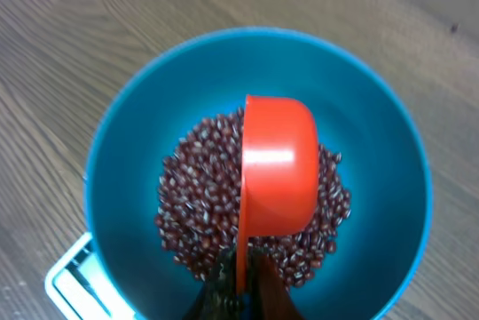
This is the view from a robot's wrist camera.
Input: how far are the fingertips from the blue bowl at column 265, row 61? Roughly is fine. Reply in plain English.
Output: About 132 millimeters.
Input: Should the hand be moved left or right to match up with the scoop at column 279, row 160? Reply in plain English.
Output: Right, judging by the image.
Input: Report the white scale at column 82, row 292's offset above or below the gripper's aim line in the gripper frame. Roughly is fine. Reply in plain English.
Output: Shift 96 millimeters down.
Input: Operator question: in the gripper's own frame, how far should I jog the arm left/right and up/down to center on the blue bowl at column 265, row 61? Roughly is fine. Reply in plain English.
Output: The gripper should go 9 millimeters right and 51 millimeters up.
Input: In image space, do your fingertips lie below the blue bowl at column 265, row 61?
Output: Yes.
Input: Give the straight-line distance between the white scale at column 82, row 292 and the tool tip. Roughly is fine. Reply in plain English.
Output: That's about 167 millimeters.
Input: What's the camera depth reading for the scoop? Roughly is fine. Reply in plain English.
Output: I'd say 101 millimeters.
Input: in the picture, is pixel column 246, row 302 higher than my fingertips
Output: No.
